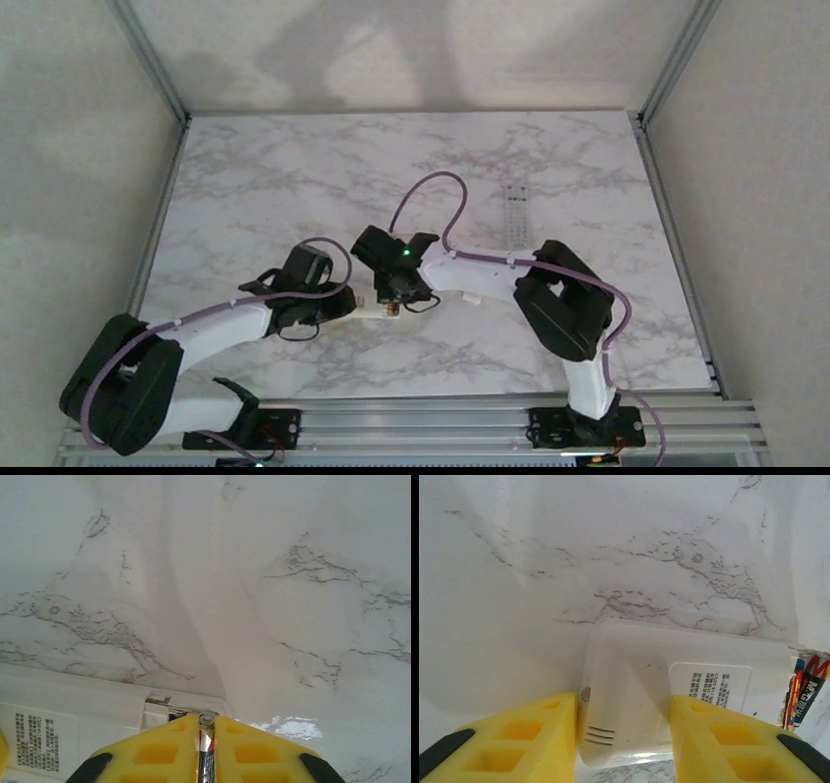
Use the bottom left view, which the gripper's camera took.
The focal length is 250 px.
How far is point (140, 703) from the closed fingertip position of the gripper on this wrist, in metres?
0.030

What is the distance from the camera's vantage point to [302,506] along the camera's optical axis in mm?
97

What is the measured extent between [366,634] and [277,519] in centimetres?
5.8

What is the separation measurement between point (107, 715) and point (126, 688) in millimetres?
14

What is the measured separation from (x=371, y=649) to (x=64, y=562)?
0.137 meters

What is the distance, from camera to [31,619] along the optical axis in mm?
120

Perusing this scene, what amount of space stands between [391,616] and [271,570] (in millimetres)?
50

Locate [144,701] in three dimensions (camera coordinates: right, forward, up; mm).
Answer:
(-25, 104, -29)

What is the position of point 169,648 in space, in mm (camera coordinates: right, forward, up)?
(-16, 113, -8)

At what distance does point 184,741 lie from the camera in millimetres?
70

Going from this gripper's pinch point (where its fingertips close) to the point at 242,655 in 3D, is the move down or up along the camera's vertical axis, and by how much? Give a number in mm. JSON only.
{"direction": "up", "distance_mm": 25}

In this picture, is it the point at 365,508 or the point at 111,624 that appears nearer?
the point at 365,508

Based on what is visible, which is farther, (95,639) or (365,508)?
(95,639)

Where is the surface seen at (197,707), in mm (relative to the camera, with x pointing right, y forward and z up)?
(-4, 106, -32)

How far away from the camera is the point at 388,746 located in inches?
4.20

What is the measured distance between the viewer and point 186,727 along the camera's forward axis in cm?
8.0

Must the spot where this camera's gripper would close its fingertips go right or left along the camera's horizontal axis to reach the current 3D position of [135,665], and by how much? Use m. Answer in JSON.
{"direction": "left", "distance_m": 0.033}

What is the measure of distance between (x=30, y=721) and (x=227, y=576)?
0.344ft

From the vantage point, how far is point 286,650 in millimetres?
106

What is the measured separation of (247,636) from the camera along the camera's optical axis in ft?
0.353

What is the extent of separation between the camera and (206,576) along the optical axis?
10.6 centimetres

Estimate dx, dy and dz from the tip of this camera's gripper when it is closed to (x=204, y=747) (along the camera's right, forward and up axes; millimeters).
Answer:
(-1, 7, -10)

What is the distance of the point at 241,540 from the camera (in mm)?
102

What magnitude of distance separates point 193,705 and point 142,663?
3.0 cm
